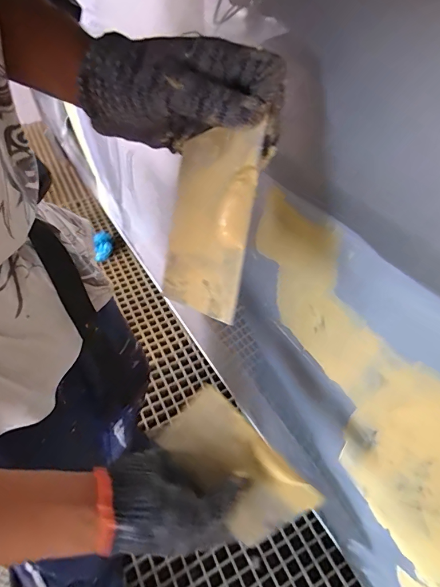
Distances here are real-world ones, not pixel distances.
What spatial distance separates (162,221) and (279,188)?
0.485 m

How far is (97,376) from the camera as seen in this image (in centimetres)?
59.5

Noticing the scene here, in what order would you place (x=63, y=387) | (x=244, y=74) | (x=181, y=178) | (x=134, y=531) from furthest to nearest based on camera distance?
1. (x=63, y=387)
2. (x=134, y=531)
3. (x=181, y=178)
4. (x=244, y=74)

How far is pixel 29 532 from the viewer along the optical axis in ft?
1.003

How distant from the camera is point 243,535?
350mm

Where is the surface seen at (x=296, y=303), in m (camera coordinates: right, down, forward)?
(0.084, 0.009, 0.418)

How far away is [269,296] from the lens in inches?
18.35

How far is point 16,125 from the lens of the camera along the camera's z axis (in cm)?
32.8

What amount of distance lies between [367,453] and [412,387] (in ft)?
0.482

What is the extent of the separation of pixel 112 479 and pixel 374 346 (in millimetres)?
248

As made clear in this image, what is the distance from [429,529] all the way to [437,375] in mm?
185

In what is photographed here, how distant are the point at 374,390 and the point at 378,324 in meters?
0.075

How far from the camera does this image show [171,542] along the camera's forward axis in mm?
319

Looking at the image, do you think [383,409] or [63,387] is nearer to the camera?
[383,409]

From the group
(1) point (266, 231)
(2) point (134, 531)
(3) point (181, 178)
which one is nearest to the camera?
(3) point (181, 178)

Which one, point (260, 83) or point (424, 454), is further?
point (424, 454)

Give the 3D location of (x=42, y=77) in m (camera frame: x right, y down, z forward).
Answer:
(-0.144, -0.176, 0.290)

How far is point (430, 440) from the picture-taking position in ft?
1.050

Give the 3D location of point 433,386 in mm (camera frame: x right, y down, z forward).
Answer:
(163, 69, 295)

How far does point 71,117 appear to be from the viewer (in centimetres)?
115.0

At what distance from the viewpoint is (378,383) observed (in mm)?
348

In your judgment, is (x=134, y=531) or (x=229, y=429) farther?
(x=229, y=429)

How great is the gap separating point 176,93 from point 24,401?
0.350 m
